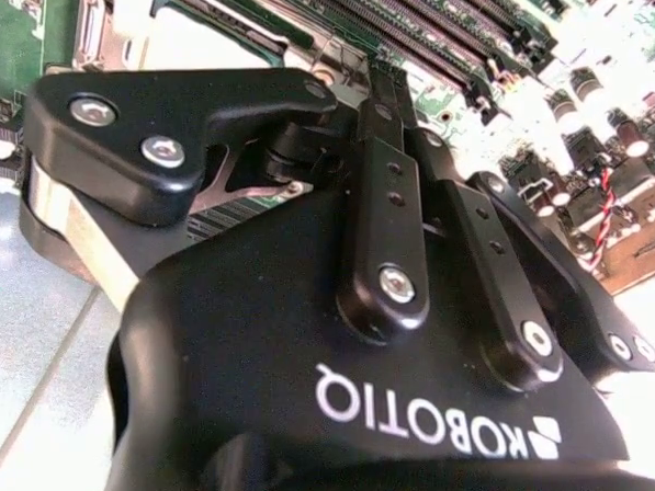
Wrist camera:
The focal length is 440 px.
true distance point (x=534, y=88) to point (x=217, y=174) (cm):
9.4
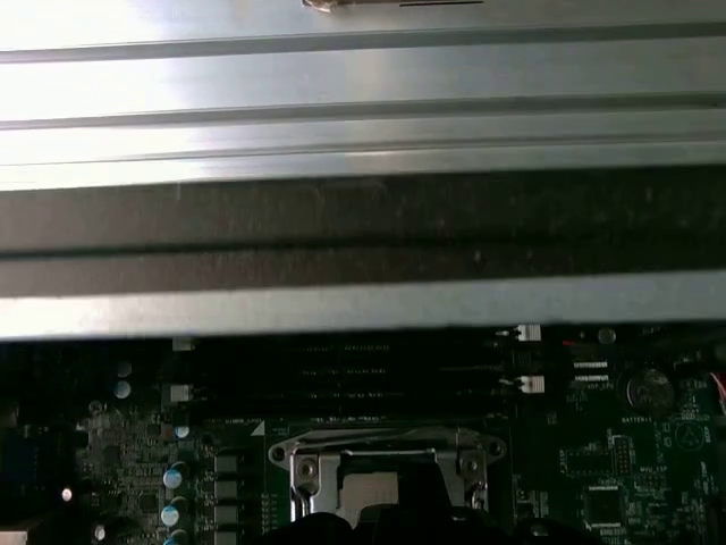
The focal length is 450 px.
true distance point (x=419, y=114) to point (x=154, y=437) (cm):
20.1
